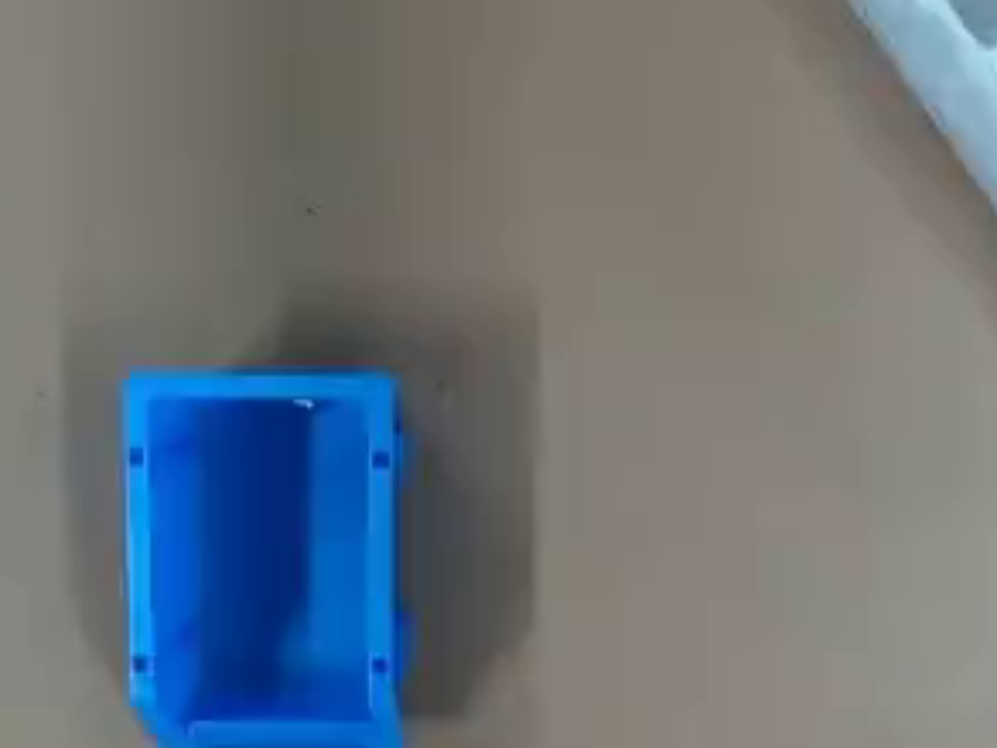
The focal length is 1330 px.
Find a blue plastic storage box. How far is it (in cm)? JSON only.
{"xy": [257, 565], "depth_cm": 63.5}
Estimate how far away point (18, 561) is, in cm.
64.2
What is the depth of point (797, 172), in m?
0.616
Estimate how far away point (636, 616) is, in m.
0.638
